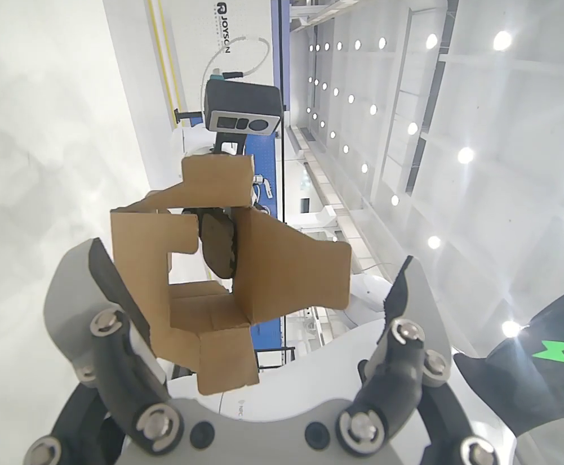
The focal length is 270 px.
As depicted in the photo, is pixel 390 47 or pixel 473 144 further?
pixel 390 47

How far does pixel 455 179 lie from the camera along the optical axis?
425.7cm

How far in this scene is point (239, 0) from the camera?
2371 millimetres

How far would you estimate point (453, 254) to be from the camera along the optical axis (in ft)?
14.289

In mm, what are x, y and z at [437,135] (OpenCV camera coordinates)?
(2516, -1572, 4505)

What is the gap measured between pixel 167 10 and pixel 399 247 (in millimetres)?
4936

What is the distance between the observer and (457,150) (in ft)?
13.784

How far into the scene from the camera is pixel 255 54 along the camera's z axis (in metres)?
2.608

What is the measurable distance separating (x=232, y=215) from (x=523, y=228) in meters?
4.457

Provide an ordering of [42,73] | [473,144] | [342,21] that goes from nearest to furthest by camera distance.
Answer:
[42,73] < [473,144] < [342,21]

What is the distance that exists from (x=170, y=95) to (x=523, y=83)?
4137mm

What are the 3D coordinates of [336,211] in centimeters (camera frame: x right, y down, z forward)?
(134.2, -51.7, 678.7)

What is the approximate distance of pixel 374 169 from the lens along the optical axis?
5863mm

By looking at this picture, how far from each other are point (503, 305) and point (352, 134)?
4710mm

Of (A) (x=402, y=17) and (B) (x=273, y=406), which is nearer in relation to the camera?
(B) (x=273, y=406)

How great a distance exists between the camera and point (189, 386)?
1.686 feet

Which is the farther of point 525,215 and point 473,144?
point 473,144

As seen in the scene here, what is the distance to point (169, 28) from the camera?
2472 millimetres

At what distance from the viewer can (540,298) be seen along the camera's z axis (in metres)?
3.256

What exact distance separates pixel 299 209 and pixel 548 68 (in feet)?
15.743

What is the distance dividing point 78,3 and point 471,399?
87.2 centimetres

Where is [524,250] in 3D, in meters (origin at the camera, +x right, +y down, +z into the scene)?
(3.056, 0.218, 3.415)

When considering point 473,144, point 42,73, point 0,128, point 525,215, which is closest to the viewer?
point 0,128
